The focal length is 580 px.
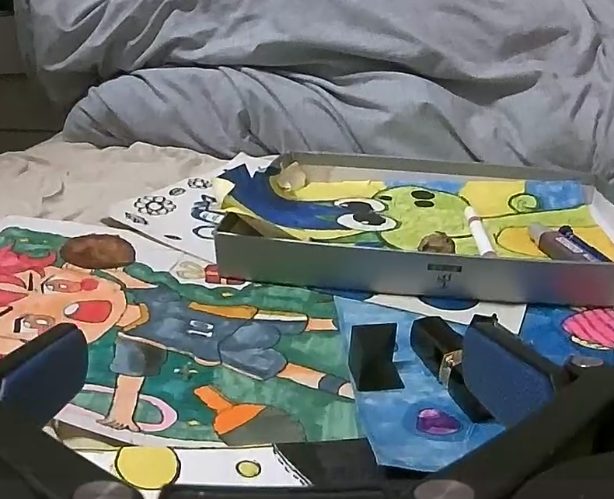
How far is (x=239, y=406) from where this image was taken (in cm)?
29.4

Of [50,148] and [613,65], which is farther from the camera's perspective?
[50,148]

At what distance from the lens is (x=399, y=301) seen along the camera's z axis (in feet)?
1.32

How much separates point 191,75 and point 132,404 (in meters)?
0.56

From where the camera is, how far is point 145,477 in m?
0.23

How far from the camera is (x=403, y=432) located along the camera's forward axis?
27.7cm

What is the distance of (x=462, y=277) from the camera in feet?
1.29

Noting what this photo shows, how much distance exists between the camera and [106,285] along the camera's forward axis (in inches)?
15.94

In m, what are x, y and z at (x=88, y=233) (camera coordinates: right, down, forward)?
(-0.190, -0.012, 0.486)

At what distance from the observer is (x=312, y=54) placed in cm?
69.5

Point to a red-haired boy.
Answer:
(82, 320)

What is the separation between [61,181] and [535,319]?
20.10 inches

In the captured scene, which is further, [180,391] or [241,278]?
[241,278]

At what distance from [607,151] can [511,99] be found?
129 millimetres

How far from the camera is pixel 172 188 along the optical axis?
604 millimetres

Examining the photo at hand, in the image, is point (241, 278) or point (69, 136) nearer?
point (241, 278)

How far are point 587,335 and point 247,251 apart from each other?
0.24 metres

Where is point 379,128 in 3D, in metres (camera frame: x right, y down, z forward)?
(0.081, -0.132, 0.632)
